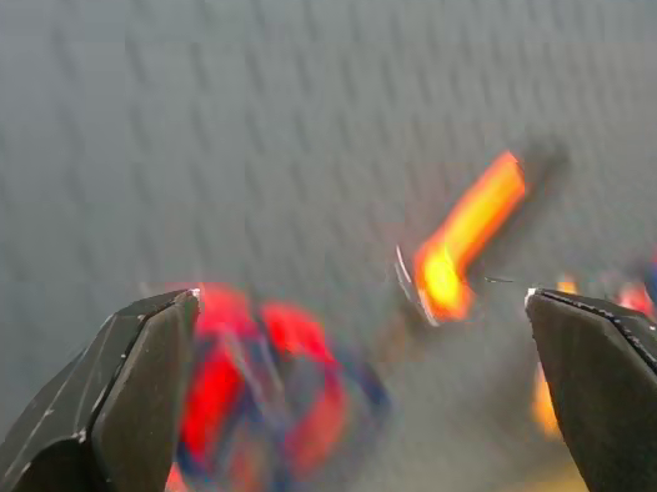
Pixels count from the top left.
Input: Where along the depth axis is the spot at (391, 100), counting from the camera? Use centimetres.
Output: 29.8 cm
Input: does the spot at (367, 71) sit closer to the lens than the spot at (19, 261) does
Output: no
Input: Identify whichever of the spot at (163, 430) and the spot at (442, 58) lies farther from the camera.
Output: the spot at (442, 58)
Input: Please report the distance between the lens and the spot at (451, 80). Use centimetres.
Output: 31.5 cm
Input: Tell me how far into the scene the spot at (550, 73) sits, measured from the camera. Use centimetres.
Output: 35.5 cm
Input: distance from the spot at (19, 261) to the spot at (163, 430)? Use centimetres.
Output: 19.5 cm
